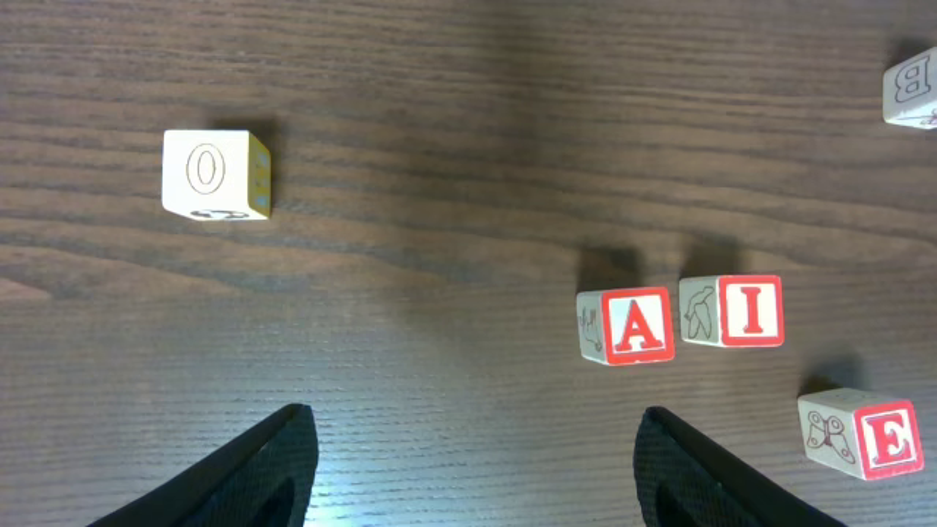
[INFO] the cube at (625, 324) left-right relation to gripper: Right.
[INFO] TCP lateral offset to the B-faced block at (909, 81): 22.0 centimeters to the right.
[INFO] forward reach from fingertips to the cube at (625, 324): 9.0 centimeters.
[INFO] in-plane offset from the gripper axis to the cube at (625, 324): 6.2 centimeters to the right, 3.4 centimeters down.
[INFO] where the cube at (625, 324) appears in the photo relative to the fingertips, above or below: Above.
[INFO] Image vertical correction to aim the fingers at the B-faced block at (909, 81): Up.
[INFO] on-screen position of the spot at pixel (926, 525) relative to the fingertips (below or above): Below.
